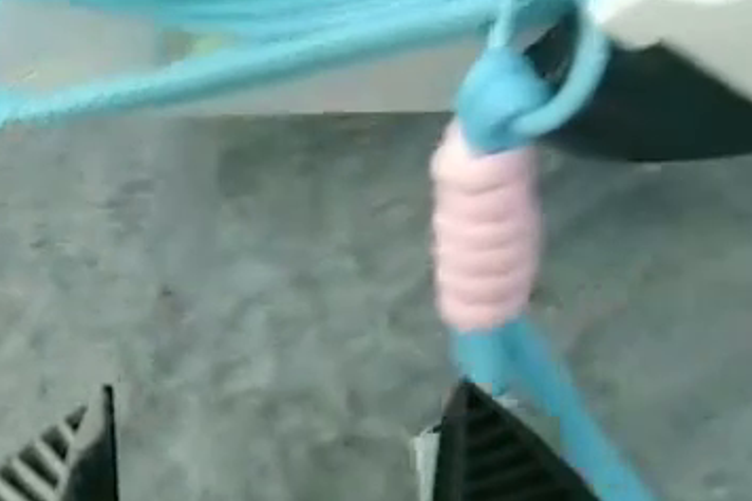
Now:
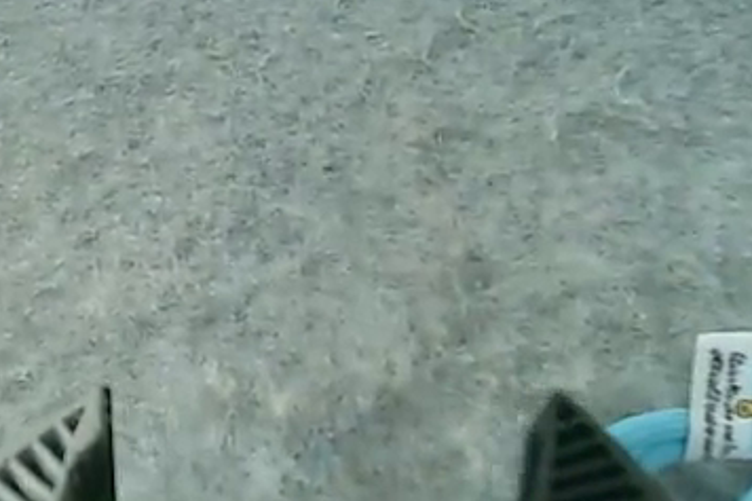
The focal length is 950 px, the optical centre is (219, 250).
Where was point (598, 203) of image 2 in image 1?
[265, 216]
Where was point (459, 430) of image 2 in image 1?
[186, 440]
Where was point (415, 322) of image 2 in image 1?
[136, 358]
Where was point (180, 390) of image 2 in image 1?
out of view
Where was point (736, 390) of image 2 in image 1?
moved
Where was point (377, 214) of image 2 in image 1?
[90, 272]
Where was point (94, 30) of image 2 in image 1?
out of view
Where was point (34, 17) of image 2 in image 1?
out of view
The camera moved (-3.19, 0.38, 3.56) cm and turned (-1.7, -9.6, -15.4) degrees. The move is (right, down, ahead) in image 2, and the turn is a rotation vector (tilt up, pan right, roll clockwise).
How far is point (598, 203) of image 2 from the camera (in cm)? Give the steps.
Same point in image 1: (265, 216)
Lens distortion: small
Corrected for the turn = (265, 216) rotated by (1.7, 9.6, 15.4) degrees = (437, 222)
Disparity in x = 437 - 598 = -161 px
Pixels from centre = 437 - 219 = 218 px
Depth = (focal length · move right - pixels from centre · move ahead) / disparity = (950 · (-3.19) - 218 · 3.56) / (-161) = (-3030.5 - 776.08) / (-161) = -3806.58 / (-161) = 23.6 cm
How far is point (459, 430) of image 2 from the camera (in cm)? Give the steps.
Same point in image 1: (186, 440)
Lens distortion: small
Corrected for the turn = (186, 440) rotated by (1.7, 9.6, 15.4) degrees = (298, 418)
Disparity in x = 298 - 459 = -161 px
Pixels from centre = 298 - 219 = 79 px
Depth = (focal length · move right - pixels from centre · move ahead) / disparity = (950 · (-3.19) - 79 · 3.56) / (-161) = (-3030.5 - 281.24) / (-161) = -3311.74 / (-161) = 20.6 cm
